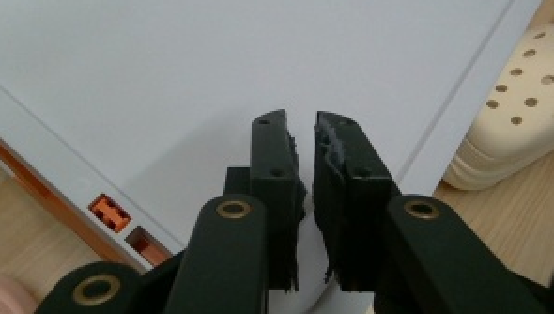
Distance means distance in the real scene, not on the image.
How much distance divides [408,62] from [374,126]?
3.2 cm

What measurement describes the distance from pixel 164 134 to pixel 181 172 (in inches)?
0.42

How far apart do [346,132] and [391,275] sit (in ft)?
0.104

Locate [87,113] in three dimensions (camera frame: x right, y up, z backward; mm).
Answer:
(-46, 10, -96)

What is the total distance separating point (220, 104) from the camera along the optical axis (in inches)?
4.14

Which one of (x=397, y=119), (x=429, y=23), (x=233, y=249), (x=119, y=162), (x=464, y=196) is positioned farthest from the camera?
(x=464, y=196)

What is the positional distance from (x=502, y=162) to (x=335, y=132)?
0.783 feet

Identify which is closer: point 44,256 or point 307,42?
point 307,42

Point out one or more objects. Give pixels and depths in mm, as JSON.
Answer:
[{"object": "lid", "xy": [190, 36], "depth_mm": 116}]

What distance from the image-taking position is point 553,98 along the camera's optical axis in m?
0.285

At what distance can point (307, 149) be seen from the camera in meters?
0.105

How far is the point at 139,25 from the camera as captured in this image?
4.45 inches

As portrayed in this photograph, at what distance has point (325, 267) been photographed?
9.1cm

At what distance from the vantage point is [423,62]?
13.2 centimetres

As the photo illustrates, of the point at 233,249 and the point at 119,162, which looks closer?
the point at 233,249

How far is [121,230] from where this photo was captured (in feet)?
0.281

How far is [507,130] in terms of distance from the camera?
0.893 feet

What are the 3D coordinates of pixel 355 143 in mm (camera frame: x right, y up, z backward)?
(16, 3, -86)
